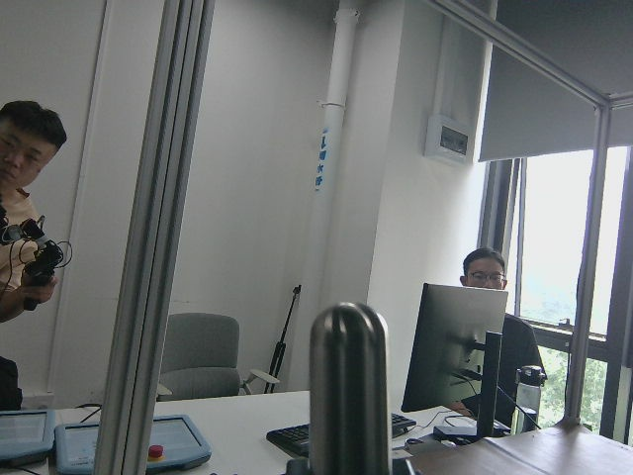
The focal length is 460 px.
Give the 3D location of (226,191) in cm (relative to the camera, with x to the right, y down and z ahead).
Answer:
(-54.4, -29.1, 275.0)

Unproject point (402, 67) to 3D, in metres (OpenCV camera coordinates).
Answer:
(0.475, -0.963, 2.570)

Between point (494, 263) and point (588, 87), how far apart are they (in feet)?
3.22

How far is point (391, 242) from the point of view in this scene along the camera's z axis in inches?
101.75

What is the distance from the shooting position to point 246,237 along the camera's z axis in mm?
2846

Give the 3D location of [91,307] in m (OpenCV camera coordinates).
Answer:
(-1.158, 0.345, 2.363)

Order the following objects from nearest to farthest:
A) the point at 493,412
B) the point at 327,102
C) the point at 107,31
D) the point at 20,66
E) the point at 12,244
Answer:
the point at 493,412 → the point at 12,244 → the point at 20,66 → the point at 107,31 → the point at 327,102

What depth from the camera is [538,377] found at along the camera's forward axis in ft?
4.37

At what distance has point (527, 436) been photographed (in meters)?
1.14

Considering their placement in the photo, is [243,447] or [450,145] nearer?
[243,447]

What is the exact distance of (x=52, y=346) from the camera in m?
2.27

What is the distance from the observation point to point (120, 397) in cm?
58.6

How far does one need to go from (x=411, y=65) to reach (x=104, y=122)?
169.6 cm

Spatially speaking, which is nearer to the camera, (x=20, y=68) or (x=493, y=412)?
(x=493, y=412)

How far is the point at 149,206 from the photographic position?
597 mm

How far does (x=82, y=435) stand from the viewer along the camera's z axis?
992 millimetres

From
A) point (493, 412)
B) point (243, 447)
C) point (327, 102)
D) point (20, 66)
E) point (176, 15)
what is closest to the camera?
point (176, 15)

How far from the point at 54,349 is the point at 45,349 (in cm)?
4.4

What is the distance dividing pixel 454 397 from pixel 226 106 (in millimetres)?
2117

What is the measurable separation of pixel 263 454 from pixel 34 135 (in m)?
1.00

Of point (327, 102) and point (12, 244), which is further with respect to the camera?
point (327, 102)

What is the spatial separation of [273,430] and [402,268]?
1617 millimetres

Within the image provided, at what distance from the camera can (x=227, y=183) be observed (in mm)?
2756
